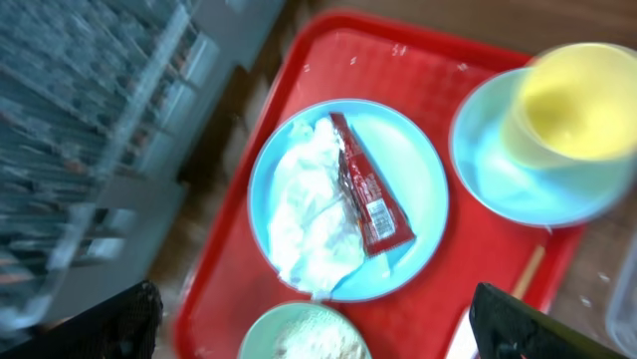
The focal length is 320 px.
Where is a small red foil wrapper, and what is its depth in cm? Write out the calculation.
Position in the image: (383, 223)
Opposite edges: (332, 113), (391, 247)
Apparent size = √((391 − 332)² + (247 − 113)²) = 146 px
Actual size ≈ 14.0 cm
Distance = focal length × actual size ÷ apparent size = 320 × 14.0 ÷ 146 = 30.7 cm
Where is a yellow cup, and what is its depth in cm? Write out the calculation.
Position in the image: (591, 103)
Opposite edges: (568, 46), (568, 164)
Apparent size = 164 − 46 = 118 px
Actual size ≈ 7.9 cm
Distance = focal length × actual size ÷ apparent size = 320 × 7.9 ÷ 118 = 21.4 cm
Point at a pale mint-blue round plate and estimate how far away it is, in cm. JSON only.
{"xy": [399, 149], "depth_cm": 30.9}
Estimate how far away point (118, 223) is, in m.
0.317
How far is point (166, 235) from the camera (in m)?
0.379
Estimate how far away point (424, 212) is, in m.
0.300
